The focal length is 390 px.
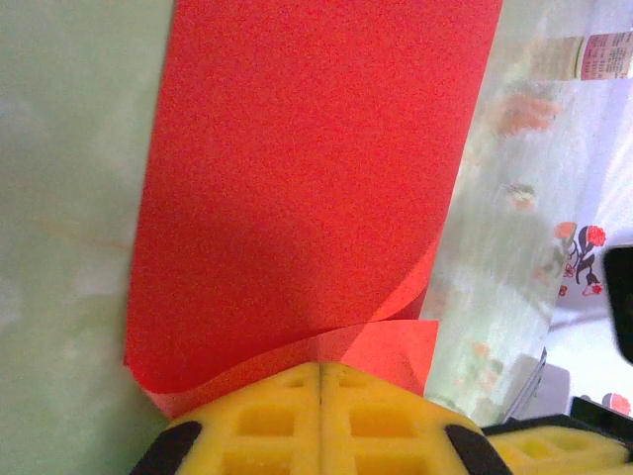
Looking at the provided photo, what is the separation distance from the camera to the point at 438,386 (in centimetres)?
18.7

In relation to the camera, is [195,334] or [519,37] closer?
[195,334]

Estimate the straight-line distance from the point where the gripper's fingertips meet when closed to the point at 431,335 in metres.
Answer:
0.06

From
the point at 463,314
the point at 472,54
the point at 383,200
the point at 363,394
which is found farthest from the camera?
the point at 463,314

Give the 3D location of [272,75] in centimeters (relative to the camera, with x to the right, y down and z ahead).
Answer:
(-0.7, -2.7, 6.6)

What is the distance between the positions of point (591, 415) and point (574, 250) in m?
0.54

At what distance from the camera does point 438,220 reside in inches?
5.14

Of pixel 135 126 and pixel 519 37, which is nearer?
pixel 135 126

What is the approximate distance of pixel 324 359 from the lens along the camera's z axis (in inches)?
3.78

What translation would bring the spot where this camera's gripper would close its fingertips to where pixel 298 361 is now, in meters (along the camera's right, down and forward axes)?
(-0.005, -0.002, -0.007)

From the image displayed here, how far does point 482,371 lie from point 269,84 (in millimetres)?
256

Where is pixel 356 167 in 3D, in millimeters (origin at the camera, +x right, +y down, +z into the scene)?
(9, -16, 89)

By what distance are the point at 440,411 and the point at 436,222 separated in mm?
73

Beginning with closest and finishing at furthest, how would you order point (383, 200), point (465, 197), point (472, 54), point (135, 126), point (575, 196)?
point (135, 126), point (383, 200), point (472, 54), point (465, 197), point (575, 196)

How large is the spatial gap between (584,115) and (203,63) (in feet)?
1.35

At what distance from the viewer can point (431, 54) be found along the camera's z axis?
0.339 ft

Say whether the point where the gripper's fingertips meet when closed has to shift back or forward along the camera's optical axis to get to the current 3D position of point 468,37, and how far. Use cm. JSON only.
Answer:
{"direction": "forward", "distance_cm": 2.3}

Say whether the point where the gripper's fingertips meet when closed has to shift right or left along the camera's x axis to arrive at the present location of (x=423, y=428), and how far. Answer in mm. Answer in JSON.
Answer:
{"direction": "right", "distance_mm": 16}

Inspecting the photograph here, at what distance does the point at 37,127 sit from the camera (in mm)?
43

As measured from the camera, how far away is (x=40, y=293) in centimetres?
4.7

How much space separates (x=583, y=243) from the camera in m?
0.58

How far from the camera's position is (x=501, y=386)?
337mm

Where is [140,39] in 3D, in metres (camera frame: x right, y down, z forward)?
(-0.022, -0.025, 0.049)

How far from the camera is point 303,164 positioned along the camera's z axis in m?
0.08

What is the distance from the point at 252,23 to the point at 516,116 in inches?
6.55

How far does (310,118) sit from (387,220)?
0.04 meters

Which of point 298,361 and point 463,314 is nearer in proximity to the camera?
point 298,361
